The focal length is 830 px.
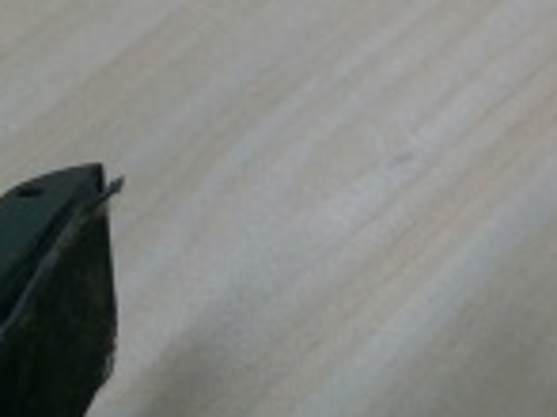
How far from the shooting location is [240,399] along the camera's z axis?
0.394 feet

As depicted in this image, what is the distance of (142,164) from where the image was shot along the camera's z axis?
5.43 inches

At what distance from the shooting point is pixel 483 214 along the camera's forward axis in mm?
131

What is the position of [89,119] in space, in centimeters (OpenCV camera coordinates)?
(-3.2, -1.5, 14.2)

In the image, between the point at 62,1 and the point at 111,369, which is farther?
the point at 62,1

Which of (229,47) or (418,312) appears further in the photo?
(229,47)

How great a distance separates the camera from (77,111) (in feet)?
0.471

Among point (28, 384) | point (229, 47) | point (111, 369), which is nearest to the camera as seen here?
point (28, 384)

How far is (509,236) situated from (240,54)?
0.057 m

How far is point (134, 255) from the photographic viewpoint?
0.131 metres

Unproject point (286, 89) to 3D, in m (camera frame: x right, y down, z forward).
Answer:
(0.002, -0.021, 0.144)

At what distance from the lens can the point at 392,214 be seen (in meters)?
0.132

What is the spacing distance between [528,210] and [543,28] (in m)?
0.038

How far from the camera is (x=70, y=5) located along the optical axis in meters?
0.154

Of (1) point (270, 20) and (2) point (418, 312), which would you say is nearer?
(2) point (418, 312)

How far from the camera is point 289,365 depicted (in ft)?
0.400

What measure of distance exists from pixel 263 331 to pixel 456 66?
0.059 m

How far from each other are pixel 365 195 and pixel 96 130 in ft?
0.154

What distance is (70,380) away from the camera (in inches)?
3.44

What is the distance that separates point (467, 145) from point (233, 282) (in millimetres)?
46

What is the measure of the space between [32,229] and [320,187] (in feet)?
0.203

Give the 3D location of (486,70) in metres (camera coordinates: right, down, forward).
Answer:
(0.037, -0.025, 0.144)

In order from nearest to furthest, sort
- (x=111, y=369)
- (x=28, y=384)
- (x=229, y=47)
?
1. (x=28, y=384)
2. (x=111, y=369)
3. (x=229, y=47)
